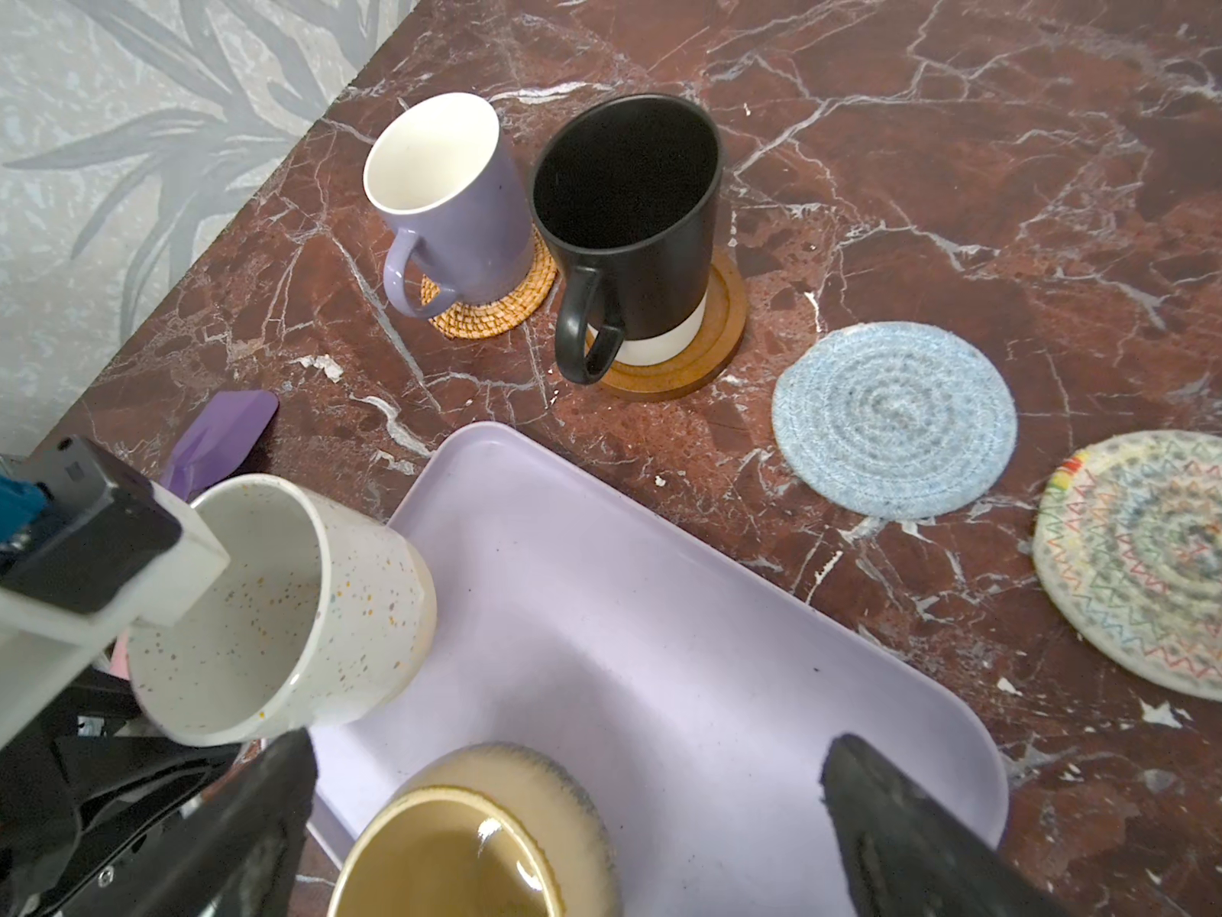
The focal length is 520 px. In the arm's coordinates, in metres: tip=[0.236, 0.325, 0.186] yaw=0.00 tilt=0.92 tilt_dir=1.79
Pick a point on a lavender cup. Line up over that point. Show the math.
Lavender cup: at (440, 176)
Going straight down, the gripper lands at: (657, 727)
Error right in the image ~ -0.114 m
Error up in the image ~ 0.320 m
Image right, in the arm's axes = (cos(yaw), sin(yaw)) = (cos(0.00), sin(0.00)) = (1.000, 0.000)
Image up, in the arm's axes = (-sin(yaw), cos(yaw)) = (0.000, 1.000)
Move = error right * image right + error up * image up = -0.114 * (1.000, 0.000) + 0.320 * (0.000, 1.000) = (-0.114, 0.320) m
Goal = tip + move = (0.236, 0.325) + (-0.114, 0.320) = (0.122, 0.645) m
Length of the move = sqrt((-0.114)**2 + 0.320**2) = 0.340 m
Lined up before the move (within 0.02 m)? 0.340 >= 0.02, so no
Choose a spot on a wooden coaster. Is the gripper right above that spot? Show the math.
Wooden coaster: at (669, 380)
Going straight down, the gripper lands at: (657, 727)
Error right in the image ~ 0.022 m
Error up in the image ~ 0.171 m
Image right, in the arm's axes = (cos(yaw), sin(yaw)) = (cos(0.00), sin(0.00)) = (1.000, 0.000)
Image up, in the arm's axes = (-sin(yaw), cos(yaw)) = (0.000, 1.000)
Move = error right * image right + error up * image up = 0.022 * (1.000, 0.000) + 0.171 * (0.000, 1.000) = (0.022, 0.171) m
Goal = tip + move = (0.236, 0.325) + (0.022, 0.171) = (0.258, 0.496) m
Length of the move = sqrt(0.022**2 + 0.171**2) = 0.172 m
Lined up (within 0.02 m)? 0.172 >= 0.02, so no
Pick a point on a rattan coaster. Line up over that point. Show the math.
Rattan coaster: at (486, 319)
Going straight down, the gripper lands at: (657, 727)
Error right in the image ~ -0.098 m
Error up in the image ~ 0.242 m
Image right, in the arm's axes = (cos(yaw), sin(yaw)) = (cos(0.00), sin(0.00)) = (1.000, 0.000)
Image up, in the arm's axes = (-sin(yaw), cos(yaw)) = (0.000, 1.000)
Move = error right * image right + error up * image up = -0.098 * (1.000, 0.000) + 0.242 * (0.000, 1.000) = (-0.098, 0.242) m
Goal = tip + move = (0.236, 0.325) + (-0.098, 0.242) = (0.138, 0.567) m
Length of the move = sqrt((-0.098)**2 + 0.242**2) = 0.261 m
Lined up before the move (within 0.02 m)? 0.261 >= 0.02, so no
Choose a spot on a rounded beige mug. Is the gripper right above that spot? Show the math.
Rounded beige mug: at (287, 635)
Going straight down, the gripper lands at: (657, 727)
Error right in the image ~ -0.181 m
Error up in the image ~ 0.042 m
Image right, in the arm's axes = (cos(yaw), sin(yaw)) = (cos(0.00), sin(0.00)) = (1.000, 0.000)
Image up, in the arm's axes = (-sin(yaw), cos(yaw)) = (0.000, 1.000)
Move = error right * image right + error up * image up = -0.181 * (1.000, 0.000) + 0.042 * (0.000, 1.000) = (-0.181, 0.042) m
Goal = tip + move = (0.236, 0.325) + (-0.181, 0.042) = (0.055, 0.367) m
Length of the move = sqrt((-0.181)**2 + 0.042**2) = 0.186 m
Lined up (within 0.02 m)? 0.186 >= 0.02, so no
